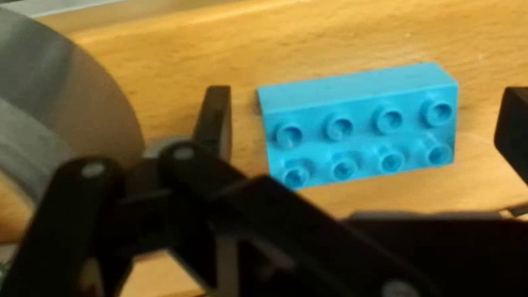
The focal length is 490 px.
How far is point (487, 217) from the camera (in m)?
0.10
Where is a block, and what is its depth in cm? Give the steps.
Location: (362, 127)
Edges: (265, 140), (457, 112)
Size in the image = √((457 - 265)² + (140 - 112)²) = 194 px
True size ≈ 6.3 cm
Depth = focal length · true size / size in the image = 490 · 6.3 / 194 = 15.9 cm
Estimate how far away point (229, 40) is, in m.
0.16
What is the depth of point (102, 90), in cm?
15.6
